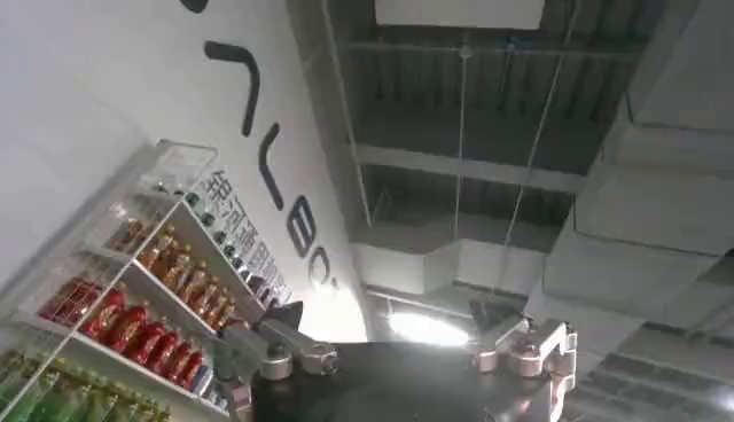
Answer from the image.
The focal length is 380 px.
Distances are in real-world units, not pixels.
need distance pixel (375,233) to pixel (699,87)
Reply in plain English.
The direct distance between pixel (375,233) and pixel (699,87) works out to 11.5 feet.

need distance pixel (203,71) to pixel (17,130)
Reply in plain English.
The direct distance between pixel (203,71) and pixel (17,130) works out to 3.0 feet.

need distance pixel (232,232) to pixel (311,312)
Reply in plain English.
The direct distance between pixel (232,232) and pixel (311,312) works out to 6.0 feet.

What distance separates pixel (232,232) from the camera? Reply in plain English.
Relative to the camera, pixel (232,232) sits at a depth of 8.1 feet.

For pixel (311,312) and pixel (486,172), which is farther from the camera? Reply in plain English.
Out of pixel (311,312) and pixel (486,172), the one further from the camera is pixel (311,312).

